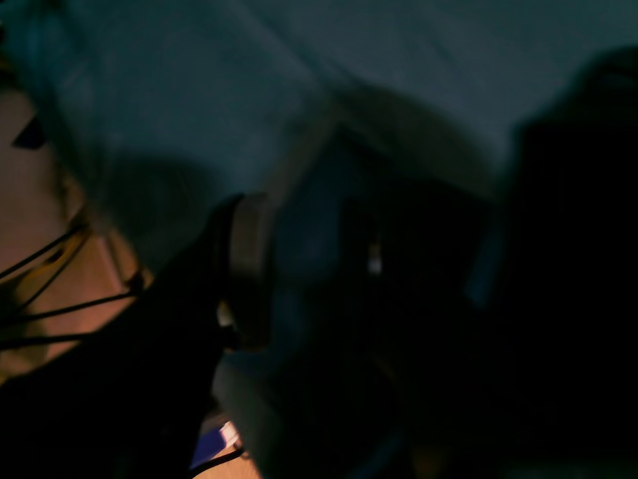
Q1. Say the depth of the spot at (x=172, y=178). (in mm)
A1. 234

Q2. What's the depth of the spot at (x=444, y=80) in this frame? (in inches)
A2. 7.7

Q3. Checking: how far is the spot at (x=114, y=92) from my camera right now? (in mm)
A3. 262

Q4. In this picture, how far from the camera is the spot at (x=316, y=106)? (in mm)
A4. 214

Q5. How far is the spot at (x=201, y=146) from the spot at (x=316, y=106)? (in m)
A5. 0.078

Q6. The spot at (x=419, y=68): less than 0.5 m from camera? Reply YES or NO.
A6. YES

